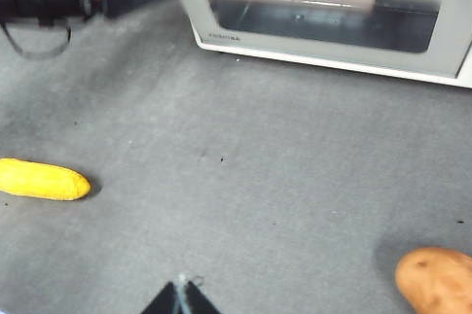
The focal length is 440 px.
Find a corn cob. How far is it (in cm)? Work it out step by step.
Location: (40, 179)
Edges: (37, 197), (43, 163)
Apparent span = √((43 - 37)² + (197 - 163)²) = 35 px
True span ≈ 4.1 cm
Distance from the camera = focal length · true span / apparent span = 440 · 4.1 / 35 = 51.5 cm
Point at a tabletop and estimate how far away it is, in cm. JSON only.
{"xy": [253, 171], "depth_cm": 49.7}
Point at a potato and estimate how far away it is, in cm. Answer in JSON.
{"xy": [448, 296], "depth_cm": 34.5}
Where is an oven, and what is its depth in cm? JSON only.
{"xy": [340, 18], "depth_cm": 44.9}
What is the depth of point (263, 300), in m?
0.431
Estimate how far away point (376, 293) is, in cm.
41.1
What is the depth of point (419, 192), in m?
0.442
